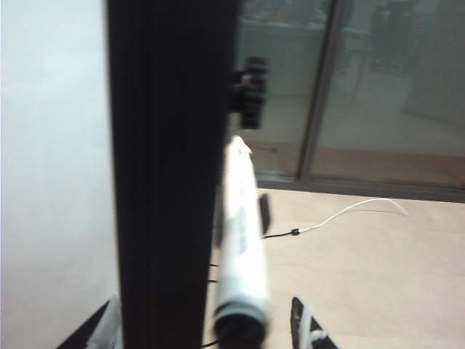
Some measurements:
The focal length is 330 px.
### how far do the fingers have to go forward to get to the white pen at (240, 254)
1 centimetre

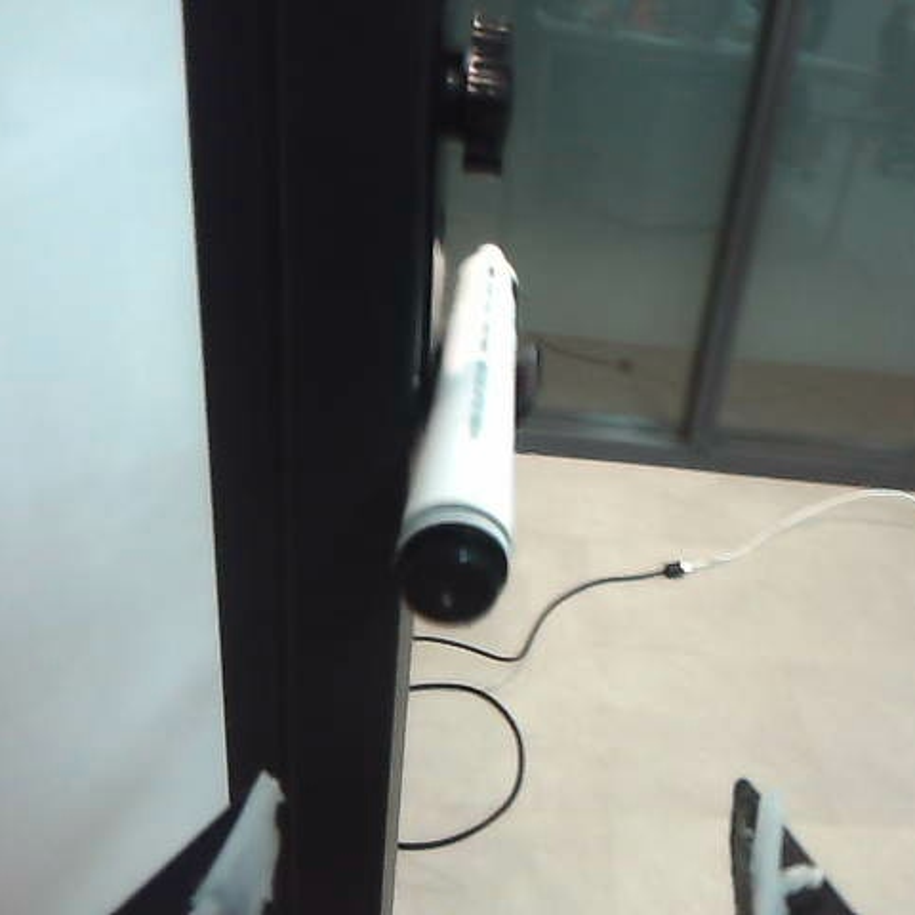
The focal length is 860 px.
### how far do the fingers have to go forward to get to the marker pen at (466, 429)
5 centimetres

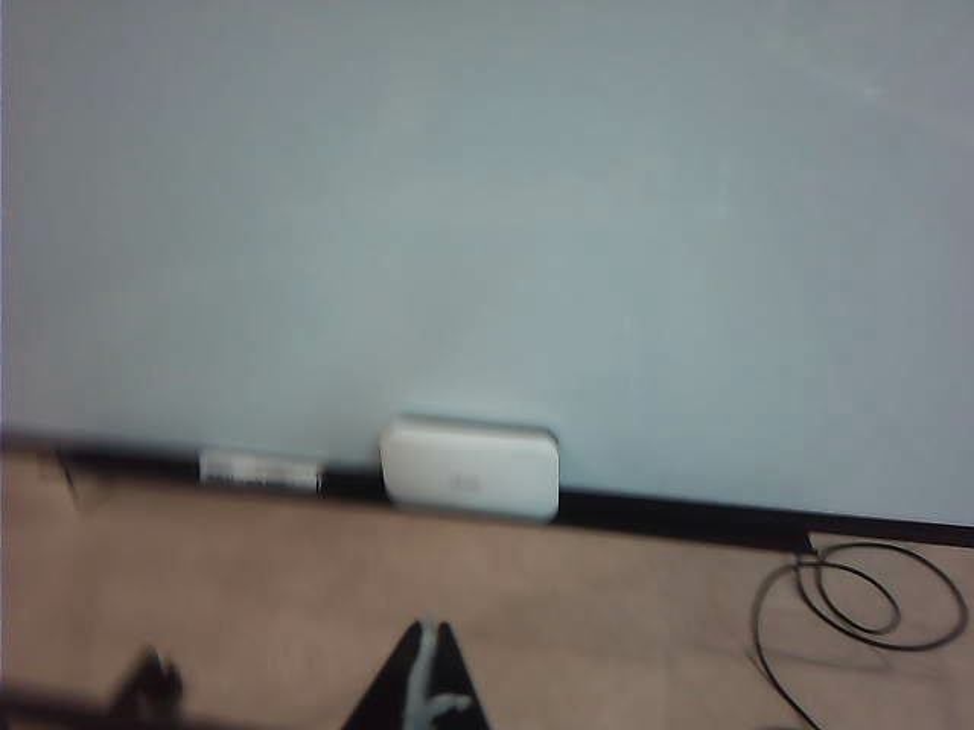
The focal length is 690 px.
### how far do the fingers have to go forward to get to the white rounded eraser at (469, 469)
30 centimetres

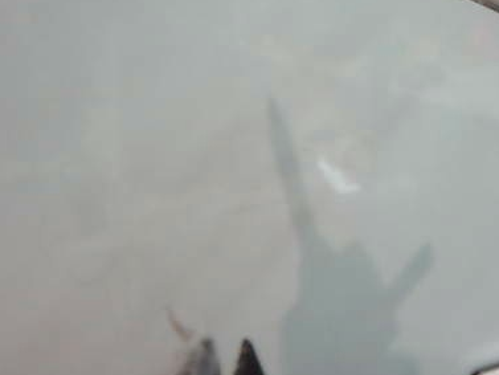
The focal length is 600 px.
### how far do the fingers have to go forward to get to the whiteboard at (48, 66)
36 centimetres

